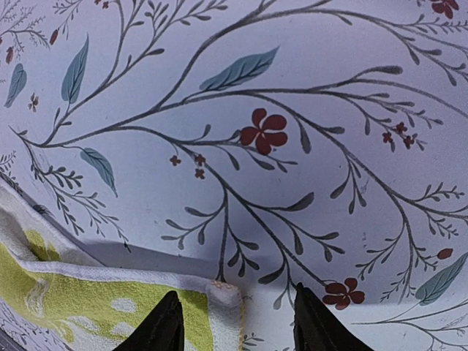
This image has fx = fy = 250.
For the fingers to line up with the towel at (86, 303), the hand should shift 8cm to the left.
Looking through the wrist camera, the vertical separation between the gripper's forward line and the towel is 2cm down.
